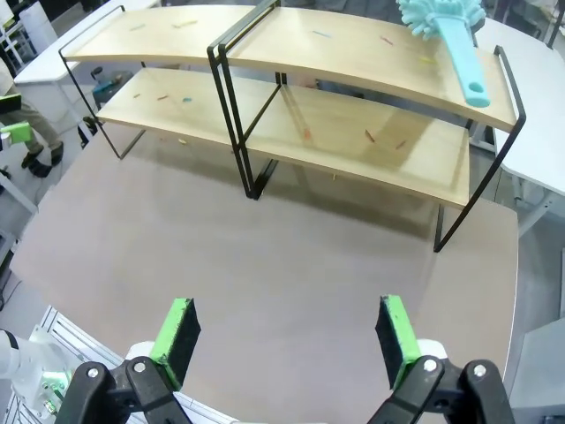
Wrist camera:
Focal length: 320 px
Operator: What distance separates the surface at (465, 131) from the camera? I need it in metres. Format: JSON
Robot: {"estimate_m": 0.54}
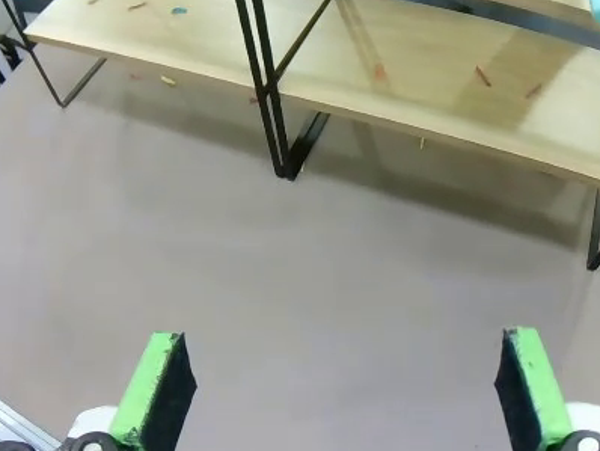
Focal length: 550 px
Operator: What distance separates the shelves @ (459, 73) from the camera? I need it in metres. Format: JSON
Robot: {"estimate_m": 0.55}
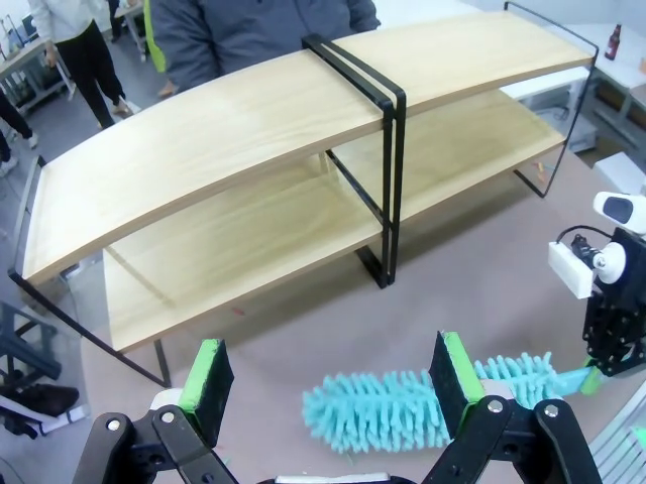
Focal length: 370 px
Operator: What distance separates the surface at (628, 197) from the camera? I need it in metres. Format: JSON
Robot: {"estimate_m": 0.25}
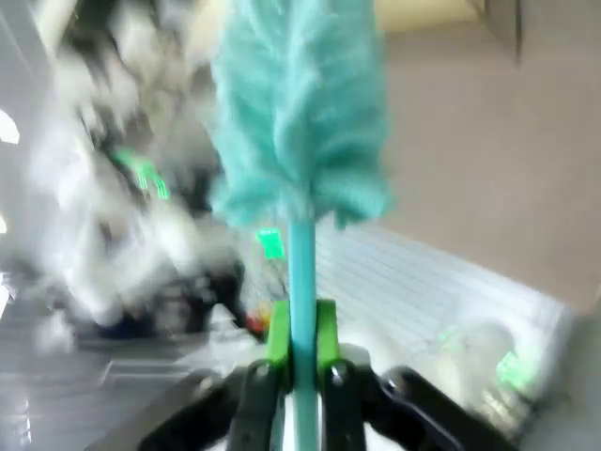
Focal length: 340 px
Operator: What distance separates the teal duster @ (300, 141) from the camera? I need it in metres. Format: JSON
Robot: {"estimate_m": 0.11}
